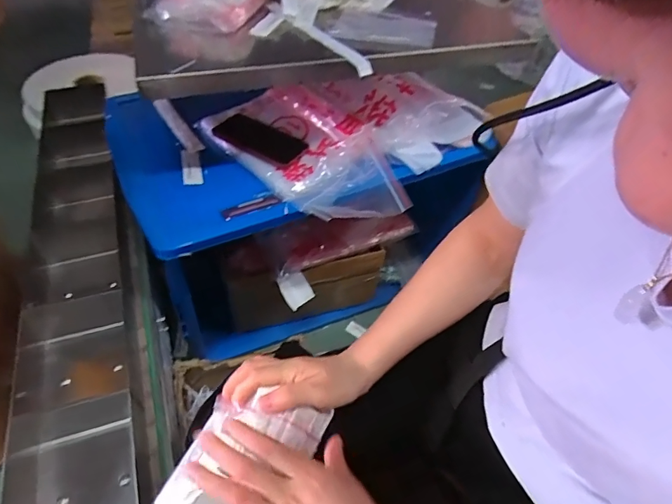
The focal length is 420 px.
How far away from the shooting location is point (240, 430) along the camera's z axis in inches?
13.07

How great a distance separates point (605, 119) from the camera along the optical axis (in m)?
0.269

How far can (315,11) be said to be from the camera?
0.702 metres

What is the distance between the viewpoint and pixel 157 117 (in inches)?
29.30

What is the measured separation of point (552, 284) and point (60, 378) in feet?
1.967

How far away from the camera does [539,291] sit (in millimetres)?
290

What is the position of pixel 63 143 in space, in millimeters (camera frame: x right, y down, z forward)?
(-599, -238, 862)

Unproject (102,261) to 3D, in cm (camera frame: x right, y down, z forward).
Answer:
(-41.0, 1.6, 69.7)

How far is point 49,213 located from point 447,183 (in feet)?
2.578

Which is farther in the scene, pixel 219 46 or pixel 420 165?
pixel 420 165

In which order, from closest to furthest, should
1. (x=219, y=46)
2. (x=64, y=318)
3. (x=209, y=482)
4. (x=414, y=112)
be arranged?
(x=209, y=482) → (x=64, y=318) → (x=219, y=46) → (x=414, y=112)

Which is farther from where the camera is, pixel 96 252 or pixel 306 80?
pixel 96 252

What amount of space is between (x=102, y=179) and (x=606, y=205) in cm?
78.6

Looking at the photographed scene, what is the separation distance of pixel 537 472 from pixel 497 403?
2.41 inches

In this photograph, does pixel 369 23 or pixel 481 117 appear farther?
pixel 481 117

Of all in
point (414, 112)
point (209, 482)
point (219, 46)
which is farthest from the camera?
point (414, 112)

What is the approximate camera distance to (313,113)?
78.3cm

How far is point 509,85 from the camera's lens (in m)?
1.727

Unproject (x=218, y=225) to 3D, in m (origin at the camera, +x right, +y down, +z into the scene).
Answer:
(-0.170, -0.038, 0.587)

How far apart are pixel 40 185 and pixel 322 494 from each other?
2.402ft

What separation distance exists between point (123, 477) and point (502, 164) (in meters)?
0.537

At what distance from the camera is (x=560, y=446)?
1.155 ft

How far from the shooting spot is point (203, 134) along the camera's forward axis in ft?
2.418
